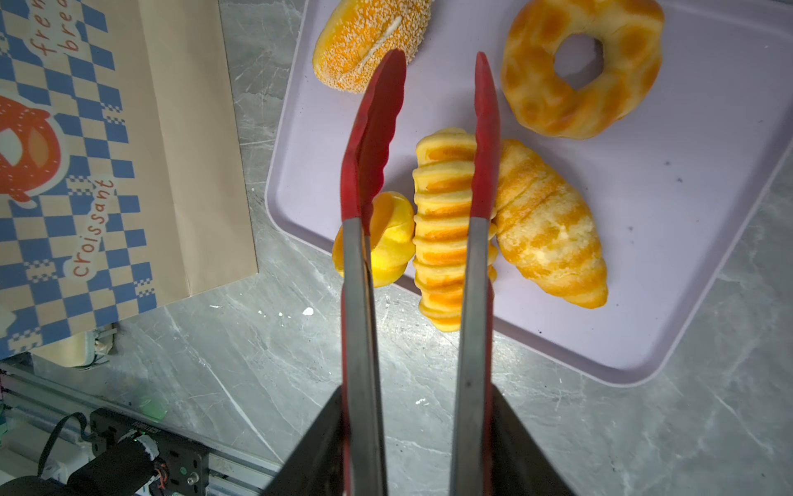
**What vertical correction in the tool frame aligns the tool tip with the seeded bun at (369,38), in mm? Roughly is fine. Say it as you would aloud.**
Up one hundred seventeen millimetres.

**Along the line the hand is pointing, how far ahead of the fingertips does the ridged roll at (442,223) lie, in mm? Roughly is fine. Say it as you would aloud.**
One hundred fifteen millimetres.

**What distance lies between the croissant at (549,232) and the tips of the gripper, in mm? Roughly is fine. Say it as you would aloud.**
One hundred forty-four millimetres.

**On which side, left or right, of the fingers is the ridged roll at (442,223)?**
Right.

